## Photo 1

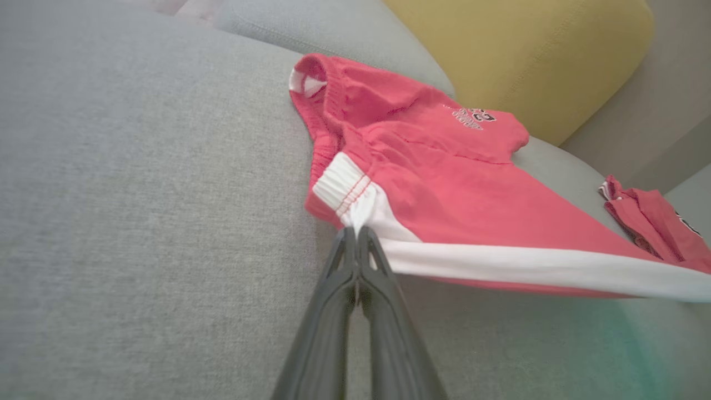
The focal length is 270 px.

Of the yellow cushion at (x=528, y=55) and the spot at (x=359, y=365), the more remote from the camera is the yellow cushion at (x=528, y=55).
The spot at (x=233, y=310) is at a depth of 12.4 cm.
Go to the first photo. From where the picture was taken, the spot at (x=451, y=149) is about 26.4 cm away.
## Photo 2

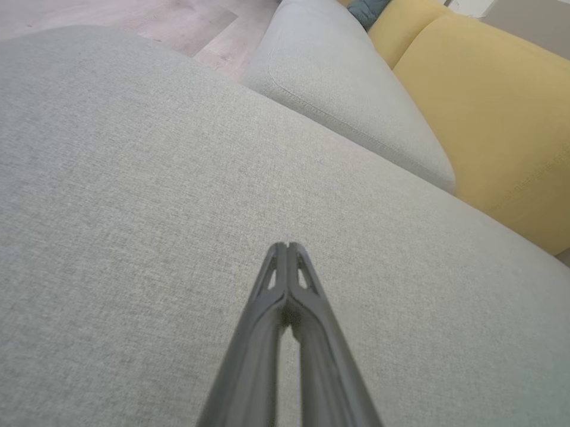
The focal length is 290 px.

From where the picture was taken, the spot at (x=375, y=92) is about 74.2 cm away.
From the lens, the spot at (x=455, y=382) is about 21.0 cm away.
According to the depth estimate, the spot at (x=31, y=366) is 11.5 cm from the camera.
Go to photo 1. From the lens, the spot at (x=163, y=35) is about 25.1 cm away.
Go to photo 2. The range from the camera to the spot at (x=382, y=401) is 17.5 cm.
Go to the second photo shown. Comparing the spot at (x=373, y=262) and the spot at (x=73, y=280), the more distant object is the spot at (x=373, y=262).
